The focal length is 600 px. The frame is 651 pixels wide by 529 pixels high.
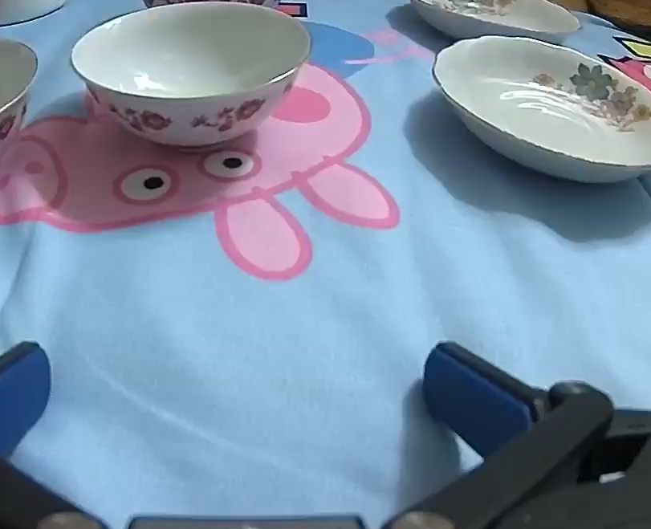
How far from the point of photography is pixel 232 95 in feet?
0.613

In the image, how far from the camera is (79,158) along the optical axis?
0.707 ft

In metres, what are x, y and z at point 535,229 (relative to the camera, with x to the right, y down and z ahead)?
(0.077, -0.011, 0.208)

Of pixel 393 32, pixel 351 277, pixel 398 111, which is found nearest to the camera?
pixel 351 277

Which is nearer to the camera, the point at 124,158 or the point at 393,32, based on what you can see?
the point at 124,158

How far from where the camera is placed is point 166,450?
0.135m

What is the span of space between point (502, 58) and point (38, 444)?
26.9 centimetres

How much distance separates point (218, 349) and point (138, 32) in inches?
6.12

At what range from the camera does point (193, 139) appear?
0.207 meters

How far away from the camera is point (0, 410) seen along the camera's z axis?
10.7 centimetres

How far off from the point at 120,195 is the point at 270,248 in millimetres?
60

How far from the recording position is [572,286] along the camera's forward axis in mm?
188

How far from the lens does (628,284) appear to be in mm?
191

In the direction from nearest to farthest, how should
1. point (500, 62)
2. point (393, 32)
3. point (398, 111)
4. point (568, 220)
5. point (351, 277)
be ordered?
point (351, 277) → point (568, 220) → point (398, 111) → point (500, 62) → point (393, 32)

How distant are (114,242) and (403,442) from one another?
110 mm

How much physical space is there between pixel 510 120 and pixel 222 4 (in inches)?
5.64

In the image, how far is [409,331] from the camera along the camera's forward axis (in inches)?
6.68

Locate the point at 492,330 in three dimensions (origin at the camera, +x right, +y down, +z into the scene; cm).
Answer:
(4.9, 2.0, 17.2)

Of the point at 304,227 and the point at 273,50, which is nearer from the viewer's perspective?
the point at 304,227

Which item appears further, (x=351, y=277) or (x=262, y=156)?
(x=262, y=156)

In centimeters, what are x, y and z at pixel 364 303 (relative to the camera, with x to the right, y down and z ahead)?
(1.1, 1.1, 17.6)

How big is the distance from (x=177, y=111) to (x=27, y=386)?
0.105 m

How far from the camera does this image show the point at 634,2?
0.451m
